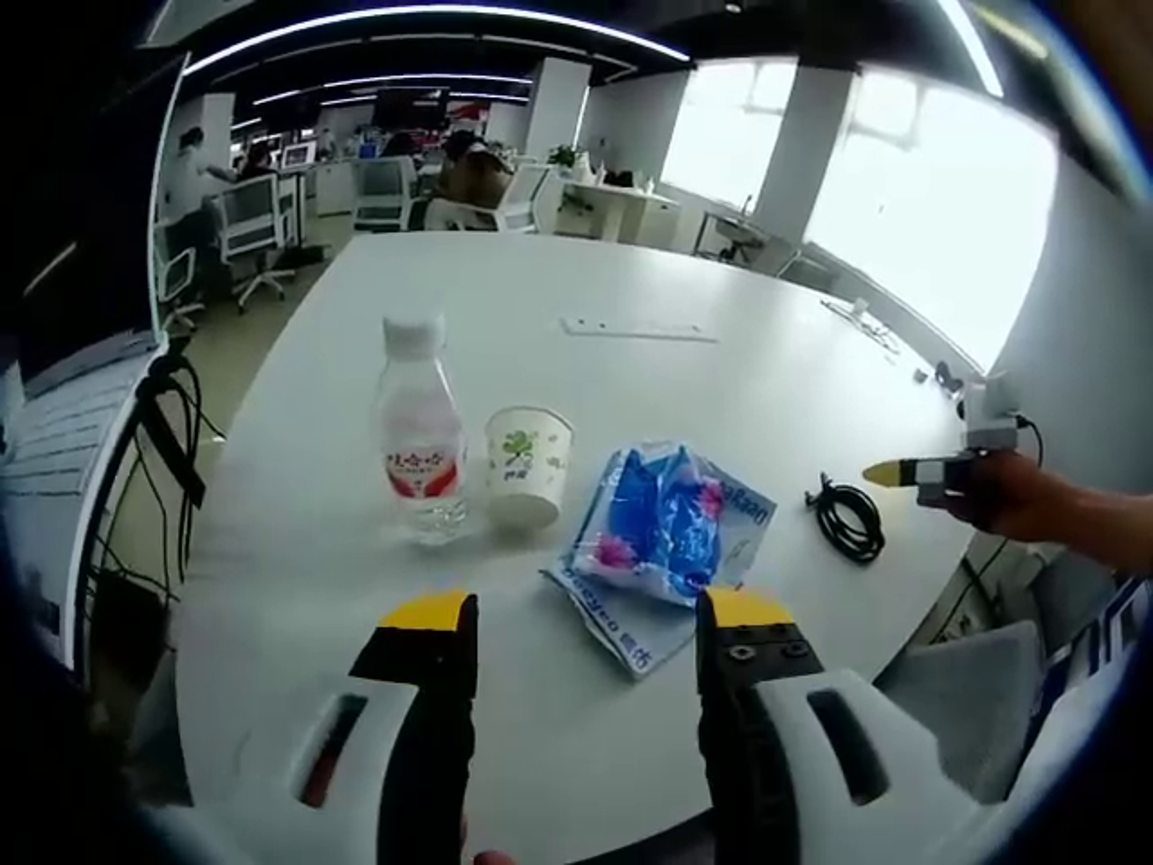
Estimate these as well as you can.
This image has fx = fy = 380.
<question>What distance is the white paper cup @ (x=530, y=440) from the camera at, in metres?</question>
<answer>0.280m</answer>
<question>The red-and-white label is how far from the camera, in metres?</question>
<answer>0.199m</answer>
<question>the white paper cup @ (x=530, y=440), width
(in metres)</question>
<answer>0.059m</answer>
